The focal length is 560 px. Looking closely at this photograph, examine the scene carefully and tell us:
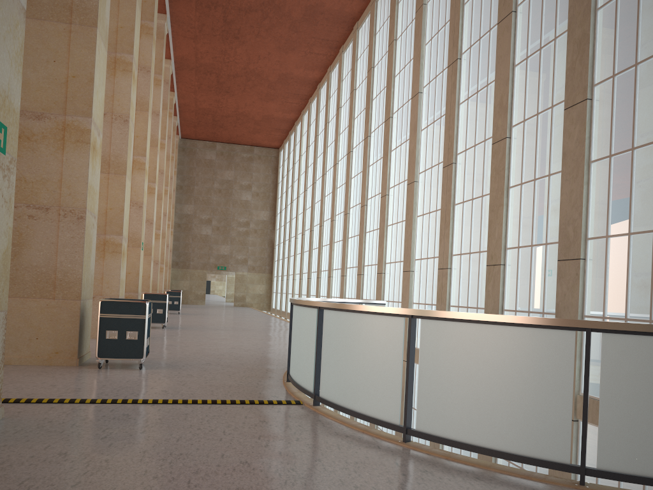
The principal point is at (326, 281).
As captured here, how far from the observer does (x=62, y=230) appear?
12613mm

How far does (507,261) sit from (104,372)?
1053cm

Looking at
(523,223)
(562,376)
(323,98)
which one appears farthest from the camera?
(323,98)

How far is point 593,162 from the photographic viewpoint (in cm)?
1219

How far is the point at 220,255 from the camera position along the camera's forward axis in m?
60.0

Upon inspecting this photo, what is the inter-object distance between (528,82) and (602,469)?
38.6 feet

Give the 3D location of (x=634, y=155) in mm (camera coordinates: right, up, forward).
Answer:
(6053, 2485, 11079)

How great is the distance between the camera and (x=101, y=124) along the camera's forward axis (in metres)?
13.9

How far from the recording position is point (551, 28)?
46.0 feet

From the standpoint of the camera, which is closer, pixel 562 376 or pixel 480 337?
pixel 562 376

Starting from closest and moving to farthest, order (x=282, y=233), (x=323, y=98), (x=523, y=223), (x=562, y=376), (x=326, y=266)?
(x=562, y=376) < (x=523, y=223) < (x=326, y=266) < (x=323, y=98) < (x=282, y=233)

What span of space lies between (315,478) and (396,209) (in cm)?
1935

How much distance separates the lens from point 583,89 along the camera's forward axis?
12.5 metres

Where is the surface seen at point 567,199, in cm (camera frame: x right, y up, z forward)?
(546, 187, 1280)

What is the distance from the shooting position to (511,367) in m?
6.45

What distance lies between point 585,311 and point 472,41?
10318 mm

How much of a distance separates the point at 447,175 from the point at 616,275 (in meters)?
8.62

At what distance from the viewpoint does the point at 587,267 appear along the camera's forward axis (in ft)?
40.1

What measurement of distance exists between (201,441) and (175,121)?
161 feet

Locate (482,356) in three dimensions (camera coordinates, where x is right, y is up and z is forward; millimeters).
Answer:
(1843, -878, 6672)

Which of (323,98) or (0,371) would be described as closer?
(0,371)

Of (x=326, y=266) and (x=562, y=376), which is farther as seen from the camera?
(x=326, y=266)

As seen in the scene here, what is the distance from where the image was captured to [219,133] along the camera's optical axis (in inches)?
2227
